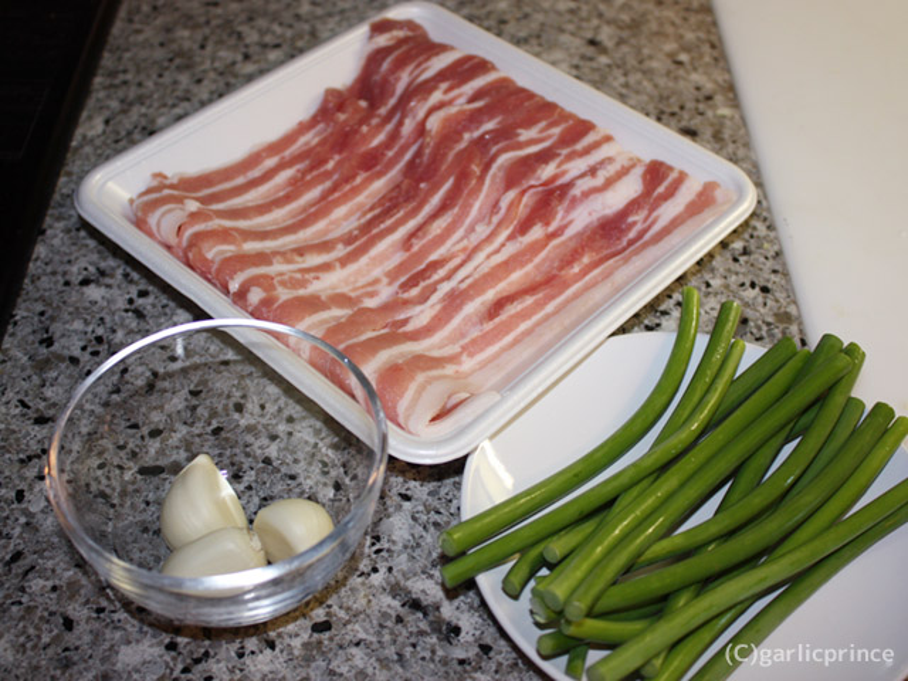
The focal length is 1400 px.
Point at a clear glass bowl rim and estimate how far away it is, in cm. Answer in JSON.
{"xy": [231, 579], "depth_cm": 41.4}
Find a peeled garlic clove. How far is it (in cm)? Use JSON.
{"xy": [216, 555], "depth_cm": 44.1}
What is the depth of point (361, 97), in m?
0.66
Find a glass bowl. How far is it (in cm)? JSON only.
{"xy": [244, 447], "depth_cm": 50.1}
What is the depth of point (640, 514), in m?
0.45
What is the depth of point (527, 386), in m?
0.50
